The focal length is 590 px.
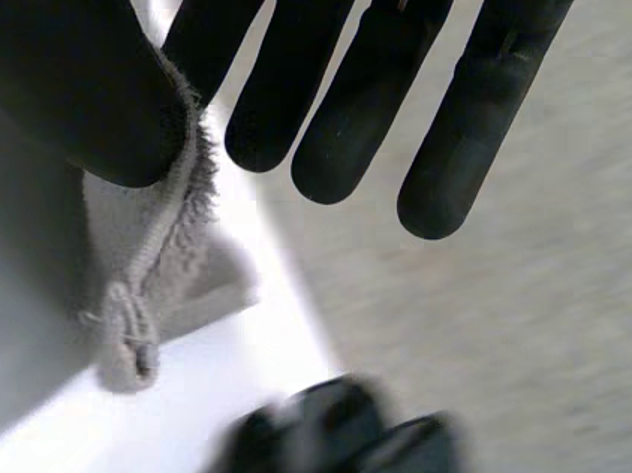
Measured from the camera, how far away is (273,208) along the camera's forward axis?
636 mm

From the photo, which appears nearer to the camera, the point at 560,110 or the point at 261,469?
the point at 261,469

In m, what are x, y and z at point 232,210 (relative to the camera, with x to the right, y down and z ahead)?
(-0.083, -0.026, 0.581)

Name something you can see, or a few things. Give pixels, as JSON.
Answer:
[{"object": "towel", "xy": [144, 271]}]

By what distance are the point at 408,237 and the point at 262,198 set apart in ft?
0.517

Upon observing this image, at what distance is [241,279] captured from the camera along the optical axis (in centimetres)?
53.3

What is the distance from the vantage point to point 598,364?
1.962 ft

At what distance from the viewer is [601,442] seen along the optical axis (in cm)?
61.1

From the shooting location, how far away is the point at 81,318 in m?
0.306

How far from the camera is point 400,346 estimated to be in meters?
0.635

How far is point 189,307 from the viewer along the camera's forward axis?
419mm

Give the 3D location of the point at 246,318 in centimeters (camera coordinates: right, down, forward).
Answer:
(-6.1, 7.0, 50.9)

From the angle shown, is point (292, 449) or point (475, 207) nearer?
point (292, 449)

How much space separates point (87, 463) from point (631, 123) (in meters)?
0.523

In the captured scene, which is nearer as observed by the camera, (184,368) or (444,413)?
(184,368)

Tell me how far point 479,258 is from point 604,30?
0.232 m

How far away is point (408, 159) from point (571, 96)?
0.155 meters

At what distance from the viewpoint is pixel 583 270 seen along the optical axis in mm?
585
